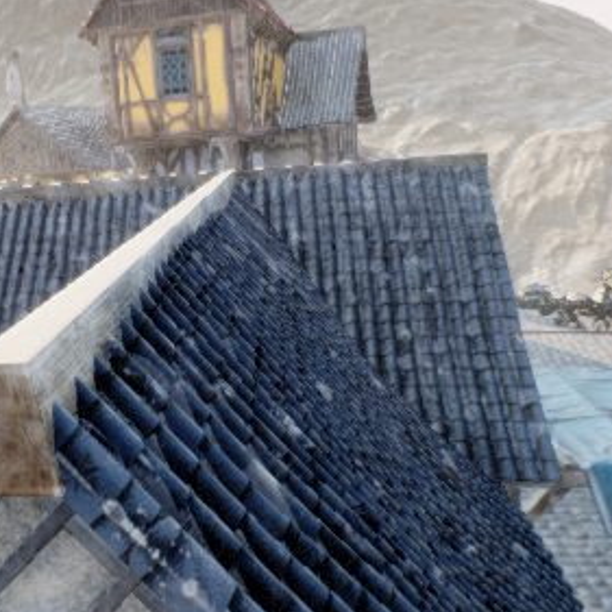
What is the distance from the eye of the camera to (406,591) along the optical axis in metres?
2.83

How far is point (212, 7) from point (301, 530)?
1738 centimetres

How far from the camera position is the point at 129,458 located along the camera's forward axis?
1789 mm

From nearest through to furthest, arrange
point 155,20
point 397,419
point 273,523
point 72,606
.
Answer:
point 273,523 < point 72,606 < point 397,419 < point 155,20

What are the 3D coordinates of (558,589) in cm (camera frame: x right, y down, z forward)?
(173, 202, 564)

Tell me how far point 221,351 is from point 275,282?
267 centimetres

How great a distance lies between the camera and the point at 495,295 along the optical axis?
27.4ft

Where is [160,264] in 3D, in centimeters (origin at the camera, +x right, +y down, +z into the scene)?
(-68, -20, 314)

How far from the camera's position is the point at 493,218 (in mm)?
8745

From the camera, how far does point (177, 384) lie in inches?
92.8

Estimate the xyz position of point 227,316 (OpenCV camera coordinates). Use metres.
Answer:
(-0.43, 0.05, 3.63)

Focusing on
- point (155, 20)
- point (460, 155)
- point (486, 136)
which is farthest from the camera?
point (486, 136)

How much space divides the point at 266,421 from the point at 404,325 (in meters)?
5.30

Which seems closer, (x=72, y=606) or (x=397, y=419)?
(x=72, y=606)

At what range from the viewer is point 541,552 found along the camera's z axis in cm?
625

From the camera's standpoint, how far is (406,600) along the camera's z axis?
2.69 m

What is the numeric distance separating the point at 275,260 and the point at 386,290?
1884mm

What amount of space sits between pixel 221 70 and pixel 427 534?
15.8 meters

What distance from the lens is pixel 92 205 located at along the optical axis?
347 inches

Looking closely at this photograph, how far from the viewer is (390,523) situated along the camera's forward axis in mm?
3554

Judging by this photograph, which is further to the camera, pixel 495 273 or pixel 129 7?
pixel 129 7

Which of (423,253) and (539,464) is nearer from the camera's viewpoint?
(539,464)

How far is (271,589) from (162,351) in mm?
914
